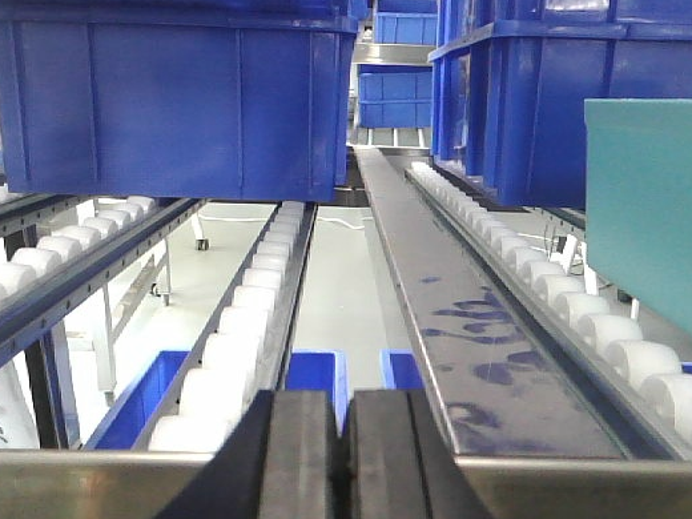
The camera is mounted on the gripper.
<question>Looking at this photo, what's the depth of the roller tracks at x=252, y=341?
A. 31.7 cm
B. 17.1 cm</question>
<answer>A</answer>
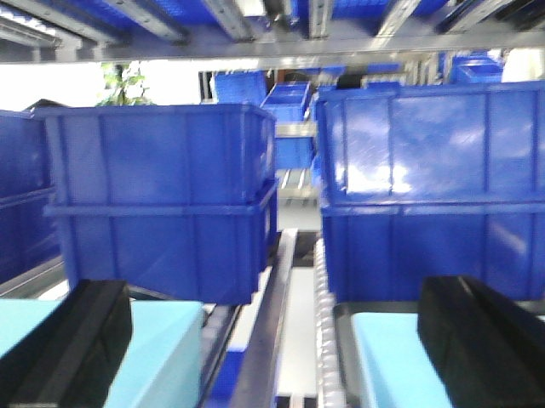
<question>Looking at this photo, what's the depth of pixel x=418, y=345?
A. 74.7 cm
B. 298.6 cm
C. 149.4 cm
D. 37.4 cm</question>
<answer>D</answer>
